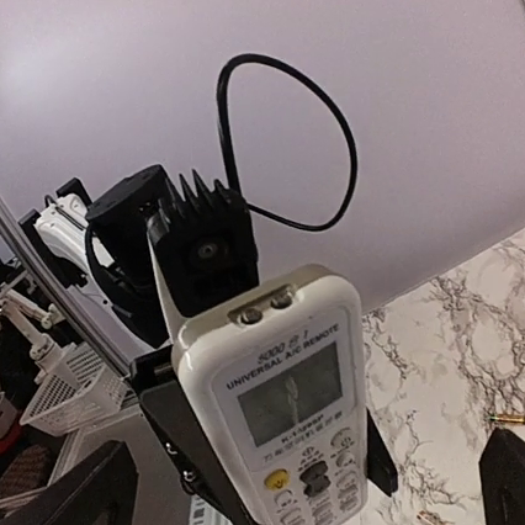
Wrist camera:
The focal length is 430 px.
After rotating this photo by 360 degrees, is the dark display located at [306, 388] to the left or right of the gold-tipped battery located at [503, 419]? left
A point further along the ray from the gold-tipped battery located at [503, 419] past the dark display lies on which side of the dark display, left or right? left
